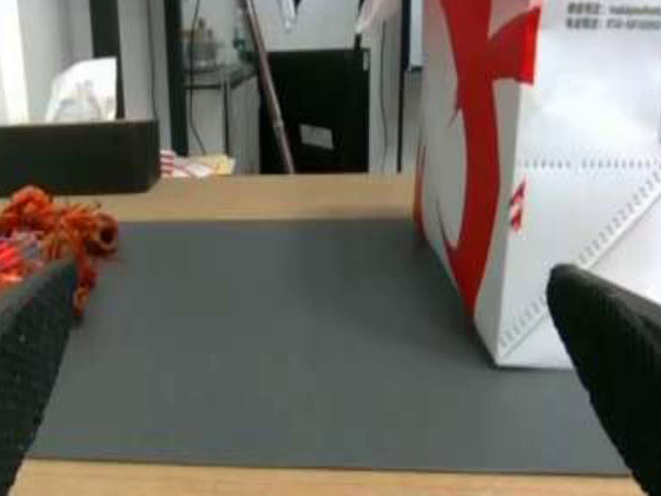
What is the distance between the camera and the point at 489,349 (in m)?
0.37

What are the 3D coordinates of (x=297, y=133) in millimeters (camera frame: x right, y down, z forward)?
(-174, -430, 2889)

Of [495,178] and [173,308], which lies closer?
[495,178]

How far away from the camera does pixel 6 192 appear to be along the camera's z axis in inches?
30.68

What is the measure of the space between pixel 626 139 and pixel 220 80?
68.54 inches

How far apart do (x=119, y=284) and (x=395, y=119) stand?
2323mm

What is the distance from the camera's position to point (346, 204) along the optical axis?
0.72 meters

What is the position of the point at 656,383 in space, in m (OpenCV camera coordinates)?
(0.052, 0.016, 0.098)

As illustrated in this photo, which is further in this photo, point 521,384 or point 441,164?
point 441,164

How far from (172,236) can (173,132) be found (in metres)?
0.98

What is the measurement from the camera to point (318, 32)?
2.89 m

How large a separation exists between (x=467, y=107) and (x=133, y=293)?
0.28 metres

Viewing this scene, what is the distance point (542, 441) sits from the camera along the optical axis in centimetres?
30.0

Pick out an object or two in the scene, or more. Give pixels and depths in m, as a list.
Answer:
- takeout bag [636, 61]: 0.328 m

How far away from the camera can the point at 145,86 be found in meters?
1.28

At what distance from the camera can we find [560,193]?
341 mm

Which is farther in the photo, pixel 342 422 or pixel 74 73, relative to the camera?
pixel 74 73

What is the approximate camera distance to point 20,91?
84.5cm
